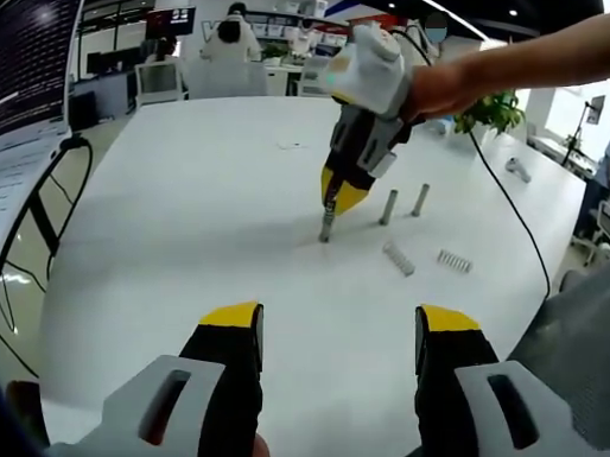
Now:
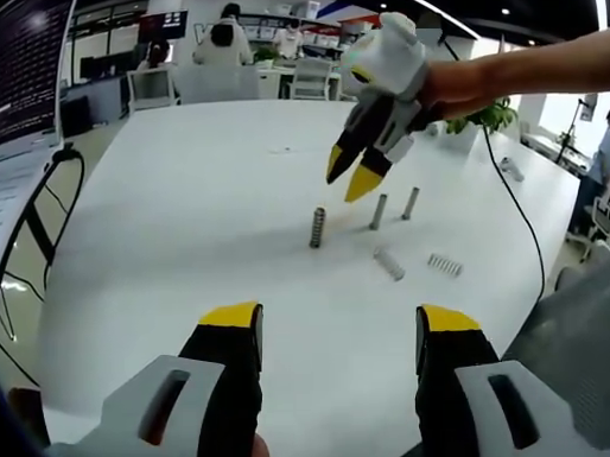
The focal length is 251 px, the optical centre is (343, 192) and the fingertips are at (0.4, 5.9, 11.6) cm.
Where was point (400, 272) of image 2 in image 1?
[410, 267]
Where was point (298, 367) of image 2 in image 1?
[302, 362]
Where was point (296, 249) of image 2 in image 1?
[303, 244]
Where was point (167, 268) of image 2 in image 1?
[173, 262]
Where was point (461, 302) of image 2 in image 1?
[465, 300]
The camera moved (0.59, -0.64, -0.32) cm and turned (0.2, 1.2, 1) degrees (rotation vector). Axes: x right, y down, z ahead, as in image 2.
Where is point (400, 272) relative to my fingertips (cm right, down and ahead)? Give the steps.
In image 1: (410, 267)
Lens distortion: small
Without the rotation = (410, 267) rotated by (-0.2, -1.2, -1) degrees = (406, 266)
Parallax in x = 406 − 400 = 6 px, too small to triangulate
Depth by eye ≈ 30.7 cm
Right of the camera ≈ 7.3 cm
Down from the camera ≈ 10.3 cm
Offset = (right, down, depth) − fingertips = (7.3, 10.3, 30.7) − (0.4, 5.9, 11.6) = (6.9, 4.4, 19.1) cm
Would the fingertips close on that exact spot? no
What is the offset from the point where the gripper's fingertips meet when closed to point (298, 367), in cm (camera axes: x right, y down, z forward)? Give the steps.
In image 1: (302, 362)
Lens distortion: too large to triangulate
Depth by eye ≈ 18.4 cm
Right of the camera ≈ -4.1 cm
Down from the camera ≈ 15.8 cm
Offset = (right, down, depth) − fingertips = (-4.1, 15.8, 18.4) − (0.4, 5.9, 11.6) = (-4.5, 9.9, 6.8) cm
Would the fingertips close on that exact spot? no
